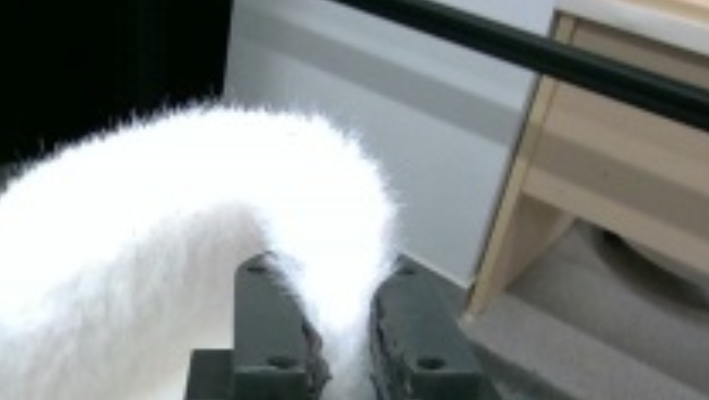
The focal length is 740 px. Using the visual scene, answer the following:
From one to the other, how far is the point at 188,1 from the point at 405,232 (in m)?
0.666

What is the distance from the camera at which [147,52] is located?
1.462 m

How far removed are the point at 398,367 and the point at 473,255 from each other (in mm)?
1514

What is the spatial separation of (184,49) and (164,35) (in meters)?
0.074

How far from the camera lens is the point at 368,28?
1.511 m

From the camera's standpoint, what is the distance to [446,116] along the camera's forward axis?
1487 mm

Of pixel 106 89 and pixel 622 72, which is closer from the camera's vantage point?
pixel 622 72

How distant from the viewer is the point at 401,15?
1119 millimetres

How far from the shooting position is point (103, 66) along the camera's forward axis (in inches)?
69.20

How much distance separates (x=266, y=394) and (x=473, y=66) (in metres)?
1.379

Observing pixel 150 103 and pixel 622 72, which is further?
pixel 150 103

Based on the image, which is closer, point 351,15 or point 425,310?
point 425,310

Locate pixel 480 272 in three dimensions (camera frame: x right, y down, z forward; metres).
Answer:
(0.258, 0.155, 1.583)

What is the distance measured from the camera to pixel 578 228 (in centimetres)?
201.4

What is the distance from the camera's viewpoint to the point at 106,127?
5.833ft

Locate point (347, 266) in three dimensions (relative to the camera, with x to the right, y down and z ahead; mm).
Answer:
(-1, 10, 111)

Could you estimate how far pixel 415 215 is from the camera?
5.319 ft

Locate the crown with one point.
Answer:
(140, 279)
